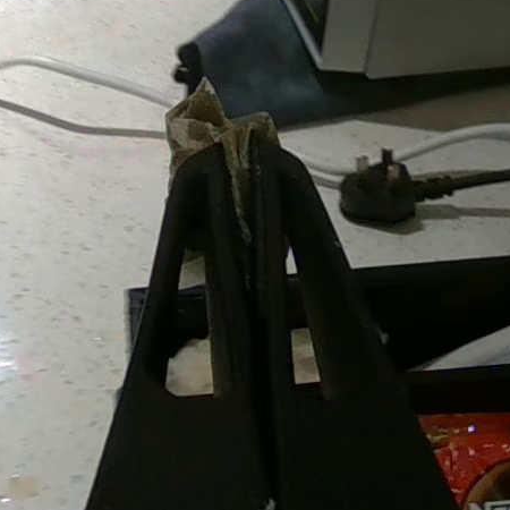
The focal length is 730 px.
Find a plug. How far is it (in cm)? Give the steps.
Position in the image: (376, 189)
Endpoints: (340, 186), (415, 186)
Span in the image = 415 − 340 = 75 px
Real span ≈ 3.8 cm
Distance from the camera = focal length × real span ÷ span in the image = 730 × 3.8 ÷ 75 = 37.0 cm
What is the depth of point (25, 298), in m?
0.348
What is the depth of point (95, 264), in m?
0.363
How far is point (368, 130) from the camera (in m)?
0.431
